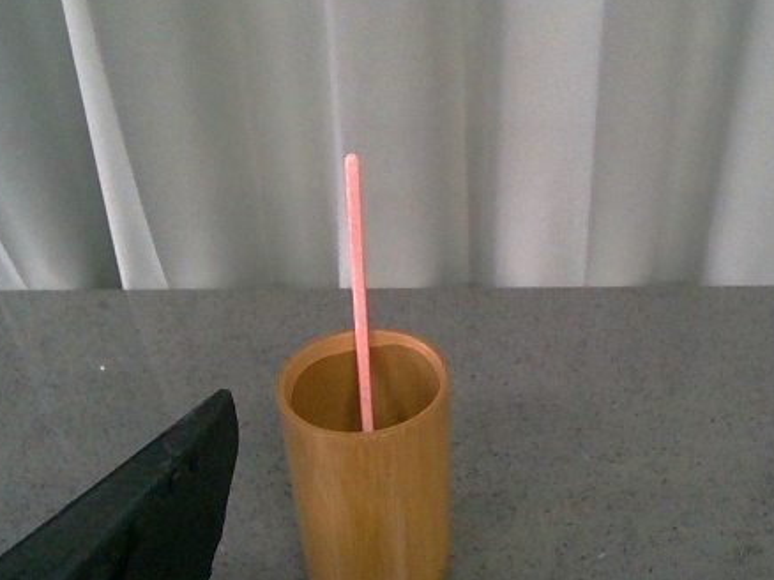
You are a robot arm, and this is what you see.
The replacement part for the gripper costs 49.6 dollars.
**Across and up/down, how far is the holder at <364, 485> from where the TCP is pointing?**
left by 50mm / down by 181mm

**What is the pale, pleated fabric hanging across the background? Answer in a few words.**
A curtain

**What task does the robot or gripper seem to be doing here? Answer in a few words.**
Putting a stick in a cup

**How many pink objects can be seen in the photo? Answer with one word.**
One

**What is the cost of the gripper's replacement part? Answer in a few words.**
49.6 dollars

